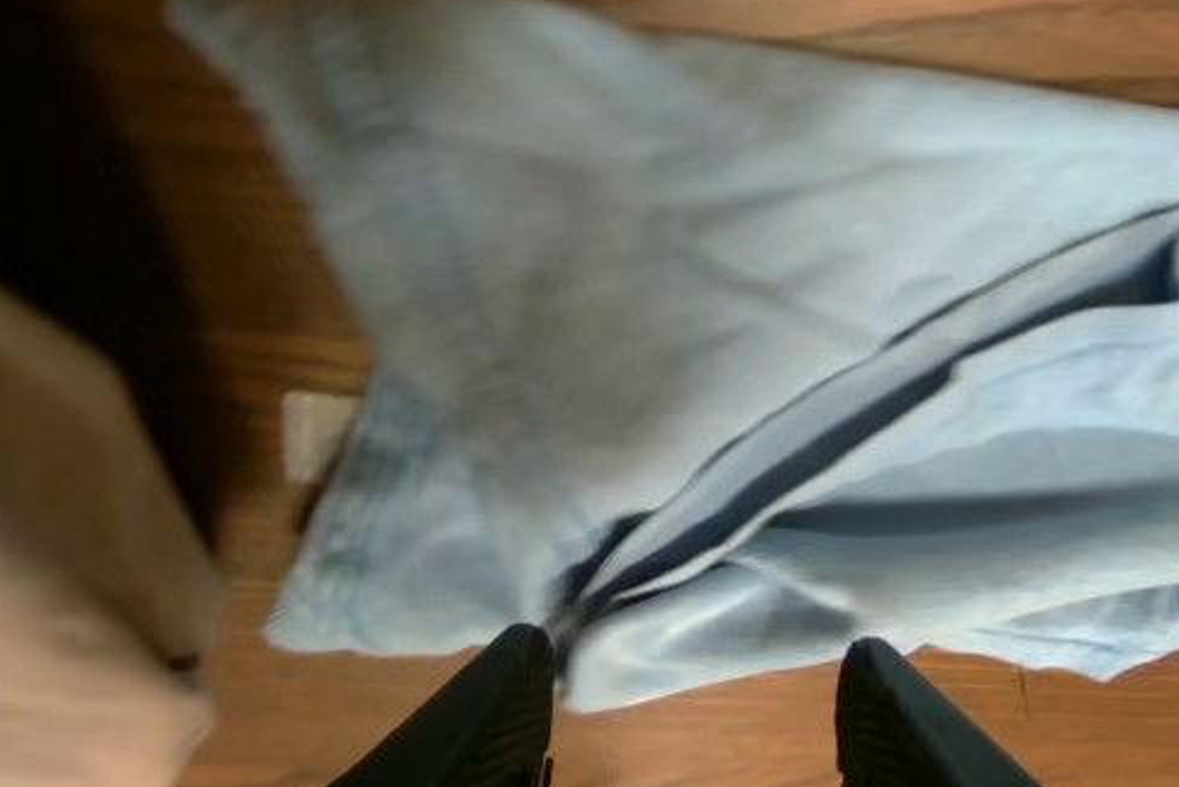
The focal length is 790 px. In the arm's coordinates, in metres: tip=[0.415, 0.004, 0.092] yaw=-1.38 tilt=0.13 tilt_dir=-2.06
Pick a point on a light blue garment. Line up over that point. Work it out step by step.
Light blue garment: at (912, 356)
Going straight down, the gripper lands at: (656, 338)
Offset right in the image: about 0.058 m
Offset up in the image: about -0.007 m
Image right, in the arm's axes = (cos(yaw), sin(yaw)) = (cos(-1.38), sin(-1.38)) = (0.190, -0.982)
Image up, in the arm's axes = (-sin(yaw), cos(yaw)) = (0.982, 0.190)
Move = offset right * image right + offset up * image up = 0.058 * (0.190, -0.982) + (-0.007) * (0.982, 0.190) = (0.004, -0.058) m
New position = tip + move = (0.415, 0.004) + (0.004, -0.058) = (0.419, -0.054) m
Distance to move = sqrt(0.004^2 + (-0.058)^2) = 0.058 m
Lined up already (within 0.02 m)? 0.058 >= 0.02, so no
